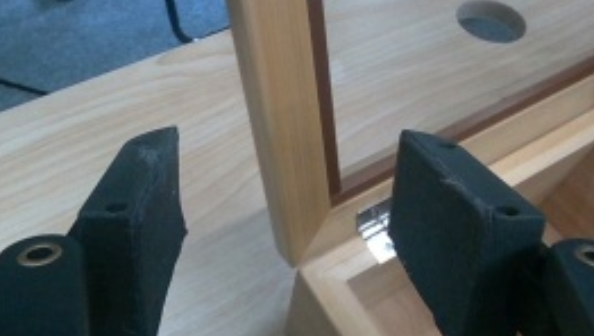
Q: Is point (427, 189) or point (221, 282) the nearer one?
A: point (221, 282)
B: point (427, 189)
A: B
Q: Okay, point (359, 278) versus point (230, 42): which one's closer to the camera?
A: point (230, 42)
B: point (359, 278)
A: B
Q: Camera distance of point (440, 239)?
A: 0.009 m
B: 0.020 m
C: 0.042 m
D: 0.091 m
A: D
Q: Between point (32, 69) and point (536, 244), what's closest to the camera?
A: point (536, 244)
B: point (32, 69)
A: A
